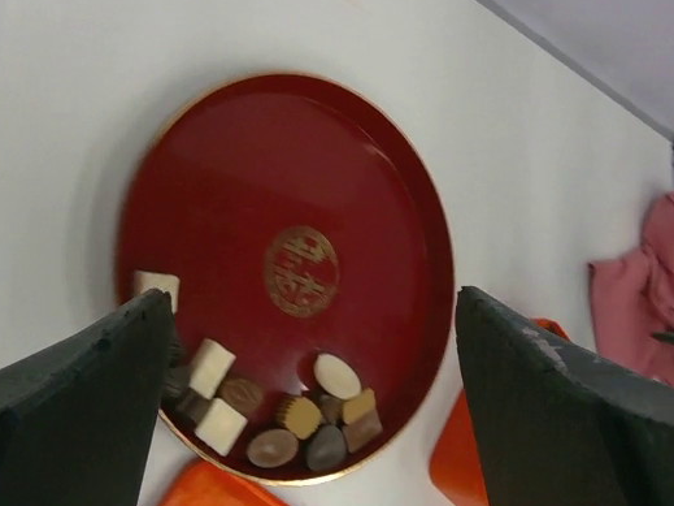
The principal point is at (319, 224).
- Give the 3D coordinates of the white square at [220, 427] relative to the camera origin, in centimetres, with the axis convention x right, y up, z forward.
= (-6.4, -13.2, 36.4)
